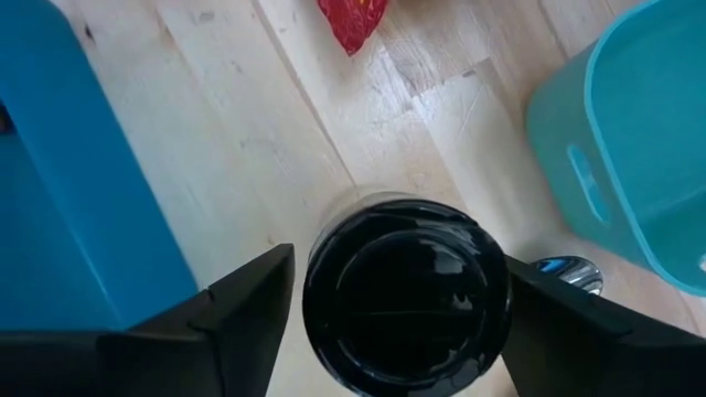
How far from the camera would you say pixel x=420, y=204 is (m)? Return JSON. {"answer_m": 0.075}
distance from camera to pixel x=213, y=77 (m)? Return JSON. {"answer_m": 0.169}
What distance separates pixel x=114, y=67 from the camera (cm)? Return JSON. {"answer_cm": 16.7}
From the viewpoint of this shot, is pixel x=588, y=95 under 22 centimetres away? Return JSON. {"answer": true}
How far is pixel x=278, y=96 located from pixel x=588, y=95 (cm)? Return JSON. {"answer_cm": 12.6}
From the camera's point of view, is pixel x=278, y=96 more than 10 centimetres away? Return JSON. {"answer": true}
